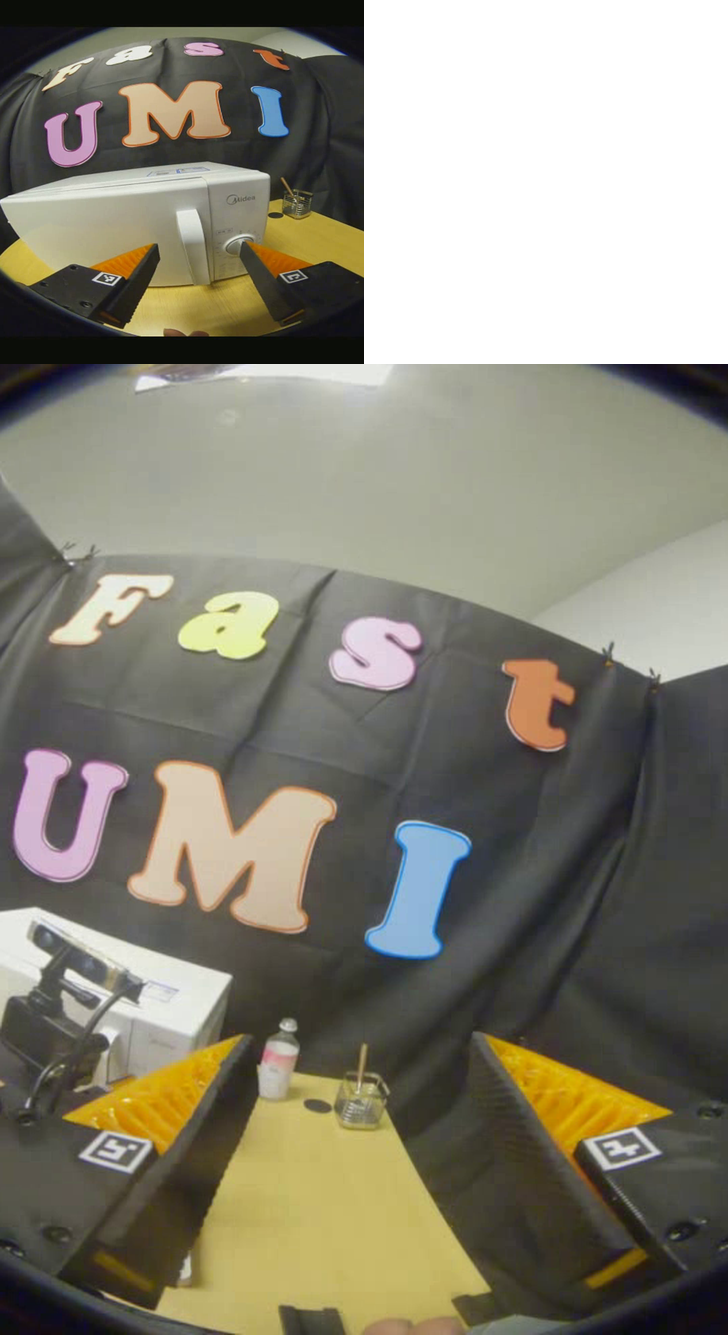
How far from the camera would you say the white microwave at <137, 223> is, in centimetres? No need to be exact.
17 centimeters
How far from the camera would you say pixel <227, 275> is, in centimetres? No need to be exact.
21 centimeters
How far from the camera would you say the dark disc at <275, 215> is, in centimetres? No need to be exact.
48 centimeters
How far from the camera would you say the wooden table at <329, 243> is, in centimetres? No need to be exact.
24 centimeters
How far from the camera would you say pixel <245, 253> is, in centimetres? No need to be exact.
13 centimeters
